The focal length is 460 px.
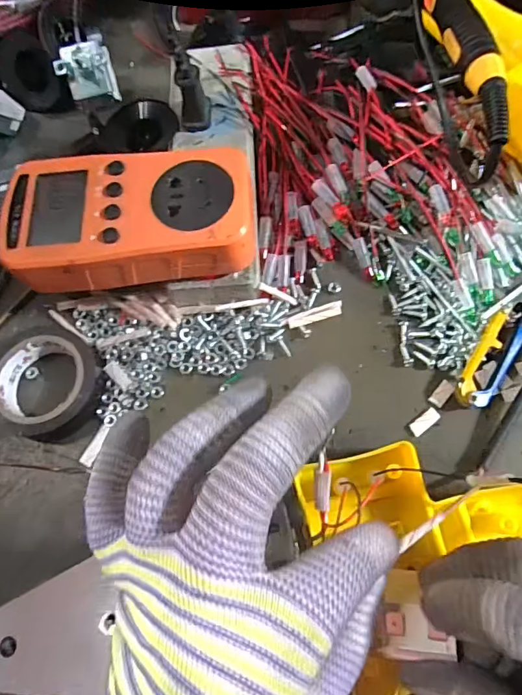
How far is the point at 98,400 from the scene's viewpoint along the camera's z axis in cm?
26.2

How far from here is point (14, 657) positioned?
213 millimetres

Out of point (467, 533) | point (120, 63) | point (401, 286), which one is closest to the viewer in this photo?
point (467, 533)

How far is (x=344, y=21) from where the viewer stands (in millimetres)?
353

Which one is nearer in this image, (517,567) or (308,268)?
(517,567)

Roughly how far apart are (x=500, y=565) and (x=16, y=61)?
1.386ft

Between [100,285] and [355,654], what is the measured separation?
0.664 ft

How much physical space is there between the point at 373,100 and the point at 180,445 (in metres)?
0.249

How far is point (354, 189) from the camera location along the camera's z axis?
10.89 inches

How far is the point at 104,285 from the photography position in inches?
9.63

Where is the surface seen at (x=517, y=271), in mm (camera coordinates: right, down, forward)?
(152, -45, 272)

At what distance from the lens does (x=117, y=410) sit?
0.259 metres

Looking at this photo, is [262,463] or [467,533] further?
[467,533]

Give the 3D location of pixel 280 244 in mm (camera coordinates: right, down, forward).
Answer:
(12, -62, 276)

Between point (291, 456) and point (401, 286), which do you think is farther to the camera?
point (401, 286)

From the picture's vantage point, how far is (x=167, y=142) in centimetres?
28.9

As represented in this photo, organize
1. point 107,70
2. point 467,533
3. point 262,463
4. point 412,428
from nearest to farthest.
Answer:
point 262,463
point 467,533
point 412,428
point 107,70

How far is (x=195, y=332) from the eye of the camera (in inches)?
10.61

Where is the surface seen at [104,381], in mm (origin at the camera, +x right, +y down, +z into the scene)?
(-91, 20, 267)

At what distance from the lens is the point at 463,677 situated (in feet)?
0.550

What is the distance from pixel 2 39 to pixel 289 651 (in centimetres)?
40.6

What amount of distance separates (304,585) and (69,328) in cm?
20.9
